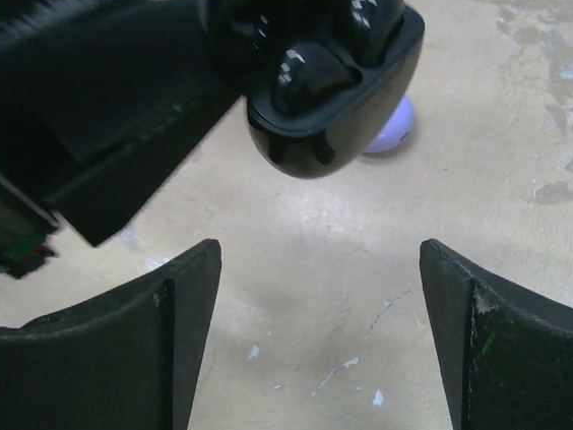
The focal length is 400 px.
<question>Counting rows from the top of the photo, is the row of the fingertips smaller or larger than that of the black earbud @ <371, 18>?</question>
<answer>The row number is larger for the fingertips.</answer>
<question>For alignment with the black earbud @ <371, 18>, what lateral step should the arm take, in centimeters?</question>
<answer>1.1 cm right, more or less.</answer>
